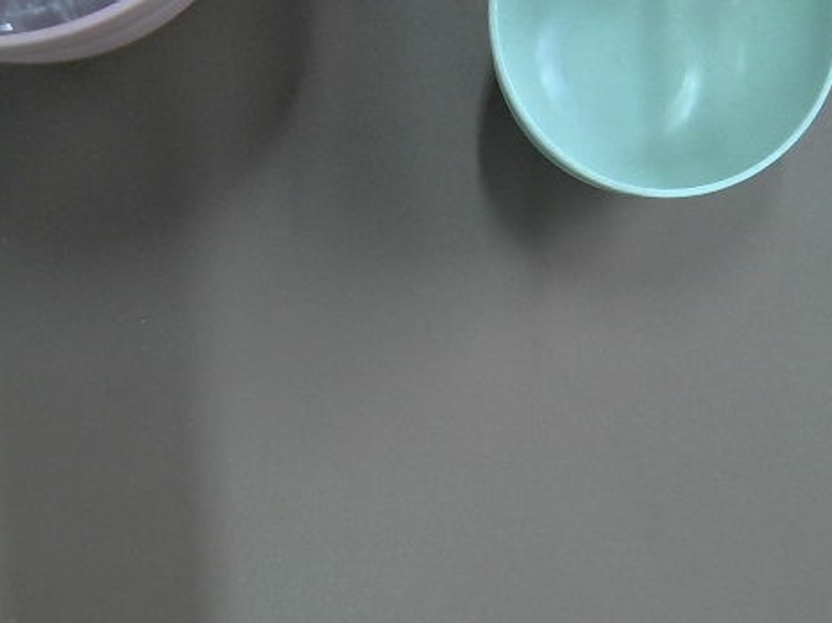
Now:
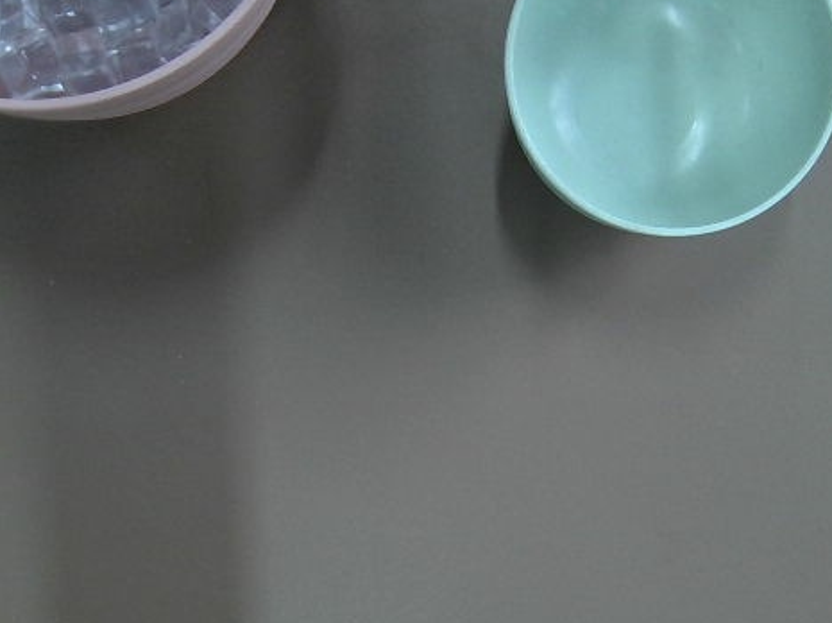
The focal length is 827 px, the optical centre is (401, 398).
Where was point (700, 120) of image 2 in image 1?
[692, 77]
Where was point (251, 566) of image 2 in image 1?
[218, 540]
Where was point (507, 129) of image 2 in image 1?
[490, 82]
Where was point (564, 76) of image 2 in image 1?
[551, 26]
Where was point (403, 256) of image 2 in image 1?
[379, 217]
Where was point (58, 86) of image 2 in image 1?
[6, 26]
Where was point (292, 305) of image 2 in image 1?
[262, 267]
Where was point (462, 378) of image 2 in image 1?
[440, 346]
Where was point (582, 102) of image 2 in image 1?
[569, 55]
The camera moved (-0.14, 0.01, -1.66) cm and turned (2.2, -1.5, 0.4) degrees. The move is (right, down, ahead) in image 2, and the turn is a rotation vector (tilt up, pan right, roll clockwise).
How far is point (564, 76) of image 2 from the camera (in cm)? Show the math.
Same point in image 1: (551, 26)
Lens distortion: small
Corrected for the turn = (551, 26) rotated by (-2.2, 1.5, -0.4) degrees = (568, 61)
Shift in y = 61 - 76 = -15 px
Pixels from centre = 61 - 398 = -337 px
Depth = (focal length * move down - pixels from centre * move ahead) / shift = (827 * 0.01 - (-337) * (-1.66)) / (-15) = (8.27 - 559.42) / (-15) = -551.15 / (-15) = 36.7 cm
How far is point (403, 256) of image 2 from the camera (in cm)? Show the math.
Same point in image 1: (379, 217)
Lens distortion: small
Corrected for the turn = (379, 217) rotated by (-2.2, 1.5, -0.4) degrees = (400, 250)
Shift in y = 250 - 256 = -6 px, too small to triangulate
Estimated depth ~ 38.0 cm
